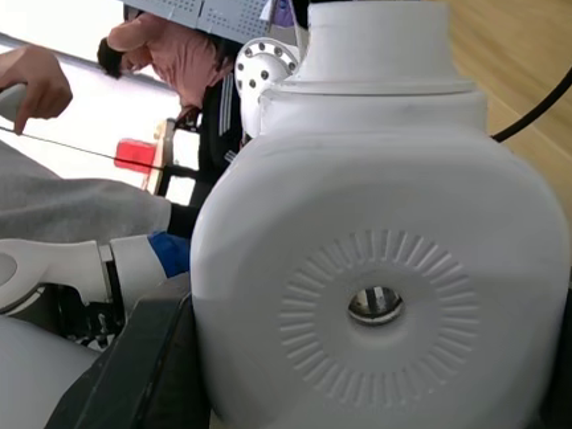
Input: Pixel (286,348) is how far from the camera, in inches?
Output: 3.1 in
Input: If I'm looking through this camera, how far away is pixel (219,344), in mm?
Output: 78 mm
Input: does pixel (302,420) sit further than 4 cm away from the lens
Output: yes
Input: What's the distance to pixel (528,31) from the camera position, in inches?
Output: 18.1 in
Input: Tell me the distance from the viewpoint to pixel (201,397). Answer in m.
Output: 0.081 m
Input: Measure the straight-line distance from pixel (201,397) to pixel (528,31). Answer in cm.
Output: 48.7 cm
